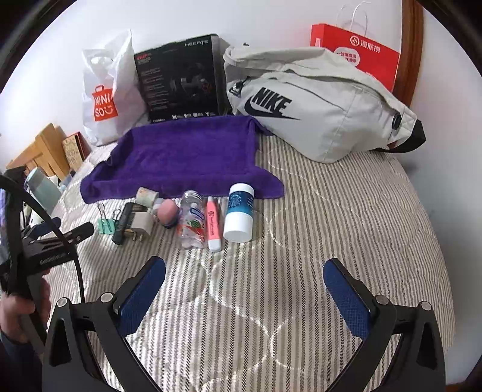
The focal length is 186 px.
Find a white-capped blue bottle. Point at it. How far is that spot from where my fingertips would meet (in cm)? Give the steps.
Where the fingertips would meet: at (246, 256), depth: about 12.9 cm
White-capped blue bottle: at (238, 213), depth: about 23.0 cm
Forward = object depth - fingertip depth = 23.0 - 12.9 = 10.1 cm
Right of the fingertips: about -0.8 cm
Down from the fingertips: about -2.7 cm
Straight-line distance = sqrt(forward^2 + right^2 + down^2) = sqrt(10.1^2 + (-0.8)^2 + (-2.7)^2) = 10.5 cm
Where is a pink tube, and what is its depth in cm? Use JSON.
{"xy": [212, 225], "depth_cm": 24.6}
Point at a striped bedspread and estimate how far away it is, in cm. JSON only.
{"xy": [301, 241], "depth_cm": 23.7}
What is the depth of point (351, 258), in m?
0.22
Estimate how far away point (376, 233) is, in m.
0.23
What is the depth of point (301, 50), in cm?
25.4
